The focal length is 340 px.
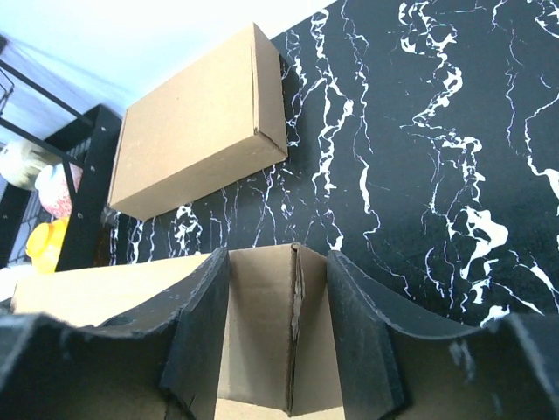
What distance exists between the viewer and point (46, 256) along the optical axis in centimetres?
52.2

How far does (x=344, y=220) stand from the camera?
0.33 meters

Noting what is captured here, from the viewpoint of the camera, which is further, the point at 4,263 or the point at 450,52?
the point at 4,263

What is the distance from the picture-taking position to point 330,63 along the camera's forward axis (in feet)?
1.38

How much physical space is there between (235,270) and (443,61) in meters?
0.31

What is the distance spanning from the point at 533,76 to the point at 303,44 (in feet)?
0.91

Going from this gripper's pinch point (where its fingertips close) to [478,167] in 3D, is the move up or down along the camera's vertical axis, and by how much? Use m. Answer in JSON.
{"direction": "up", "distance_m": 0.058}

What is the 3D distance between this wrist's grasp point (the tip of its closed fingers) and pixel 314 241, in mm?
196

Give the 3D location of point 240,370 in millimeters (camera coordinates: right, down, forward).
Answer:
(-16, 59, 129)

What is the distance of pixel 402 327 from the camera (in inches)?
2.67

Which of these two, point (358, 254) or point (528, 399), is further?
point (358, 254)

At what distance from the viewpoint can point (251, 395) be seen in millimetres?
123

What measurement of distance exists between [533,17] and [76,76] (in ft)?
2.18

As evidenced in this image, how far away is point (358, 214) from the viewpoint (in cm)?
32.6

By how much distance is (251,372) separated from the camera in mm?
126

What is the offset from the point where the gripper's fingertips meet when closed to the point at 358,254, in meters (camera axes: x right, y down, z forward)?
(0.071, 0.017, 0.163)

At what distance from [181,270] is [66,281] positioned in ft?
0.36

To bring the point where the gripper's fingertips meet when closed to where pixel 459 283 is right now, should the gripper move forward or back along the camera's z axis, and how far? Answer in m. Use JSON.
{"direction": "forward", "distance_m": 0.109}

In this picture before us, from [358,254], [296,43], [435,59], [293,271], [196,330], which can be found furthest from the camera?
[296,43]

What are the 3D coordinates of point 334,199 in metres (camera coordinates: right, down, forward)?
(0.052, -0.015, 0.348)

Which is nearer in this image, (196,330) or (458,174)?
(196,330)

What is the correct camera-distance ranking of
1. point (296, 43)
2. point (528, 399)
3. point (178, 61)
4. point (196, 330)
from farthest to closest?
point (178, 61), point (296, 43), point (196, 330), point (528, 399)

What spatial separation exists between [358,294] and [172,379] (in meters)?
0.05

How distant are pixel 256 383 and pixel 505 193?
0.793 ft

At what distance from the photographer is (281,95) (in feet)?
1.44

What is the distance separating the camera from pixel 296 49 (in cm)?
46.5

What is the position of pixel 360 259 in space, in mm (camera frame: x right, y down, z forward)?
(70, 41, 310)
